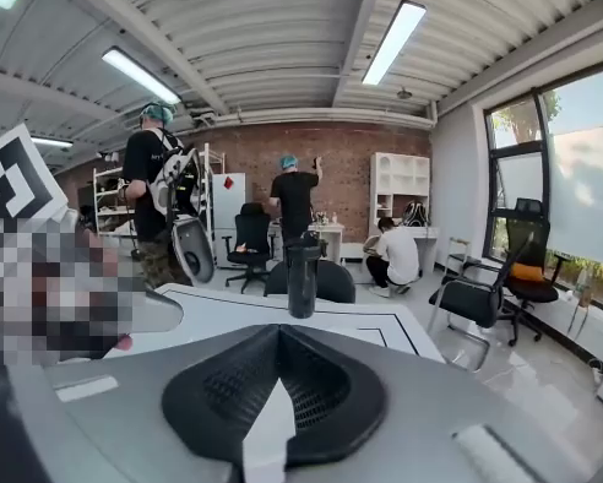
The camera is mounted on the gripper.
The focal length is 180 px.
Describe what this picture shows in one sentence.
A wide-angle view of a workroom with a brick back wall, several people, office chairs, shelves and large windows, with a dark cup on a white table in front and part of a gripper in the foreground.
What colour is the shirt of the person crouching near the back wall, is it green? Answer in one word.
White
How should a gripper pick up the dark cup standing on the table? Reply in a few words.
Upright, gripping around its sides
Tell me the distance from the camera to the bottle at (304, 275). Use metres.
0.42m
How much farther than pixel (346, 286) is pixel (197, 91) from the camera? Use metres.
1.03m
At what distance from the camera does pixel (261, 245) appear? Use metres.
2.45m
